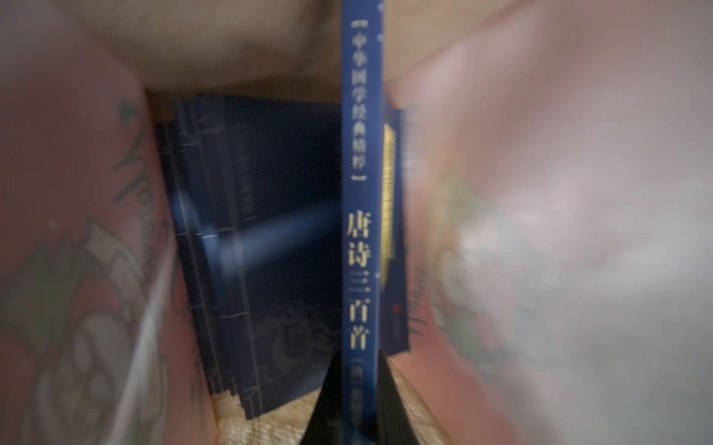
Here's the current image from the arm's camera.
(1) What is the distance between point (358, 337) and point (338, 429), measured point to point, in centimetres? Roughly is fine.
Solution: 2cm.
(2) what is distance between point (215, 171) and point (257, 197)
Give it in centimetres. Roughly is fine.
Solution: 2cm.
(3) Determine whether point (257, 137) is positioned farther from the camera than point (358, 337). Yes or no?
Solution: Yes.
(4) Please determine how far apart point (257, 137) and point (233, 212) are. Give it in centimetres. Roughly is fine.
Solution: 4cm.
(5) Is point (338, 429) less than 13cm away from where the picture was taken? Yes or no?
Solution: Yes.
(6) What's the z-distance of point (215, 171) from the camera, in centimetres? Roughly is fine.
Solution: 11cm.
